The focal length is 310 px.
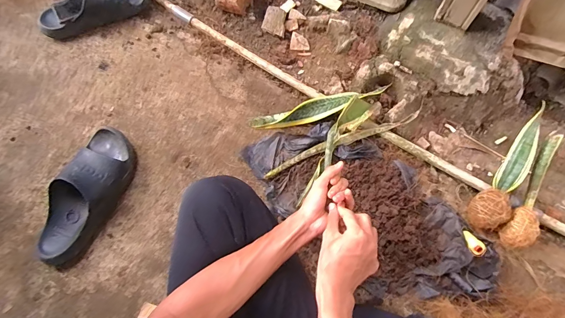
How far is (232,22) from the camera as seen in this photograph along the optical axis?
0.865m

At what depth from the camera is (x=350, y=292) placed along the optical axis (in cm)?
42.8

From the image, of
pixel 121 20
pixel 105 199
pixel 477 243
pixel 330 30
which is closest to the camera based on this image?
pixel 477 243

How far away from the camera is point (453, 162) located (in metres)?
0.719

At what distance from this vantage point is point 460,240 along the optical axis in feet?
2.071

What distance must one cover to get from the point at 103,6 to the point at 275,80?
528 mm

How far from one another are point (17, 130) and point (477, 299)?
3.763 feet

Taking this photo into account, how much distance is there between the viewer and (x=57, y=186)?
2.133 ft

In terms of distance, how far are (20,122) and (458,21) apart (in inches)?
43.62

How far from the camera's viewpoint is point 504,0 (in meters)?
0.748

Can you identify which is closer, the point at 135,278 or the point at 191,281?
the point at 191,281

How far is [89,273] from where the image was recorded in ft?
2.203

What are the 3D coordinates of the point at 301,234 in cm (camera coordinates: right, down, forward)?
(3.0, 12.1, 49.4)

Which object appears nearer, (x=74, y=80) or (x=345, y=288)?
(x=345, y=288)

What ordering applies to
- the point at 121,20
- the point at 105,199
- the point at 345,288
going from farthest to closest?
1. the point at 121,20
2. the point at 105,199
3. the point at 345,288

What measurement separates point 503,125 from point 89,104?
105.1cm

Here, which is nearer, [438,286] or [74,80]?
[438,286]

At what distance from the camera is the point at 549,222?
0.651m

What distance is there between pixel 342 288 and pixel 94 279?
1.818 feet

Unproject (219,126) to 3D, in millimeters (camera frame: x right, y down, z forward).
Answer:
(-156, -81, 772)

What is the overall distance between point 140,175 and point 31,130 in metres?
0.341

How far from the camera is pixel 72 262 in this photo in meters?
0.673

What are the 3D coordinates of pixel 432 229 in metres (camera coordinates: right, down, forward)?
(0.323, 0.153, 0.670)
